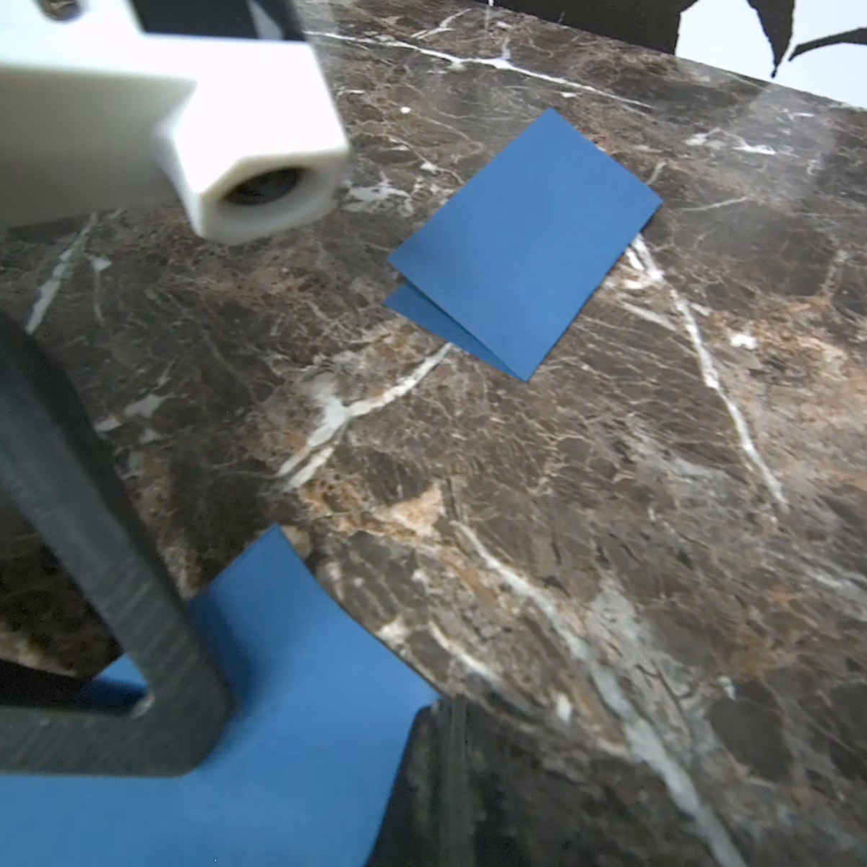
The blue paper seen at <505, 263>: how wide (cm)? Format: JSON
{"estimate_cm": 5.9}

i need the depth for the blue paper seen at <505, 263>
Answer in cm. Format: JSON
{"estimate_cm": 16.9}

